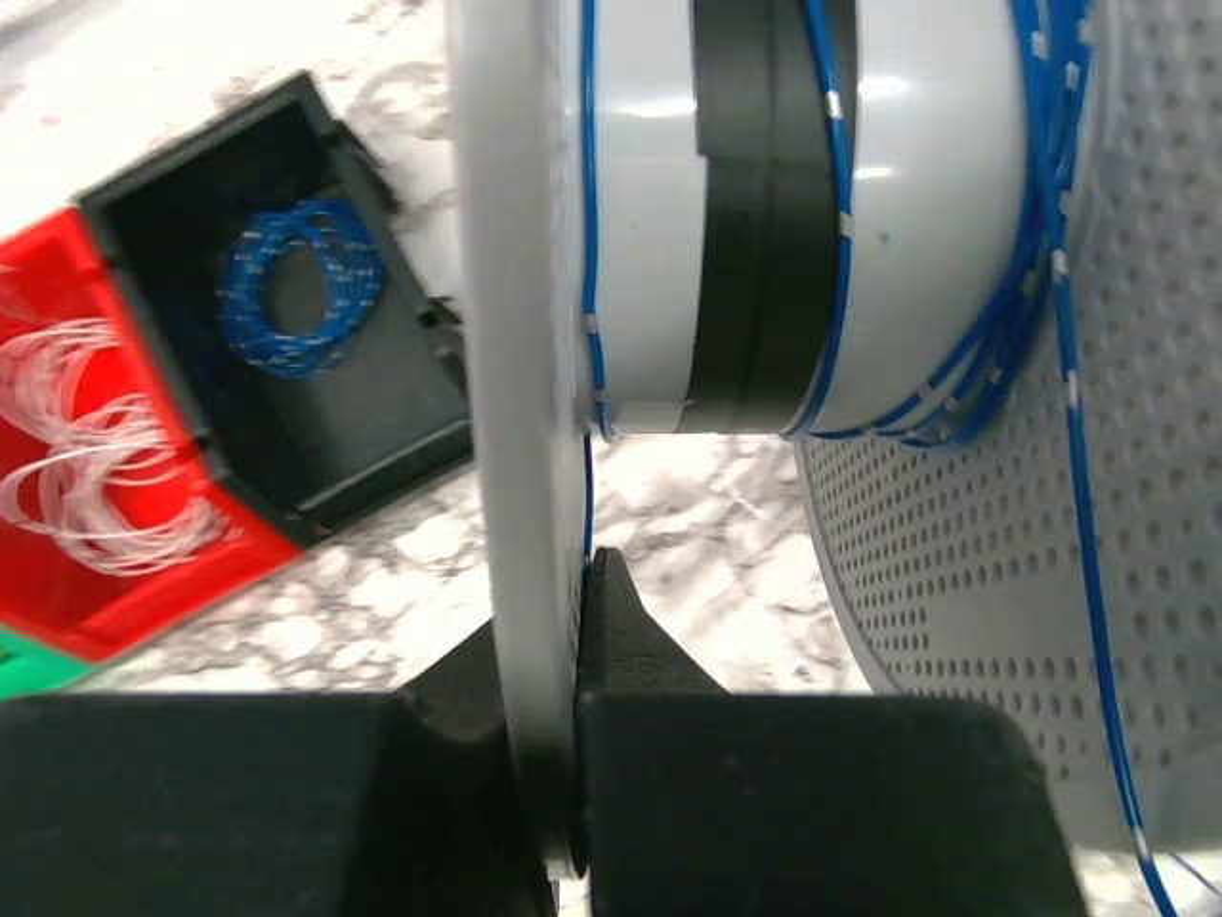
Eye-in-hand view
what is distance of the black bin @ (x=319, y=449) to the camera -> roughly 39.4 cm
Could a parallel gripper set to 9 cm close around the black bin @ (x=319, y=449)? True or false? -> false
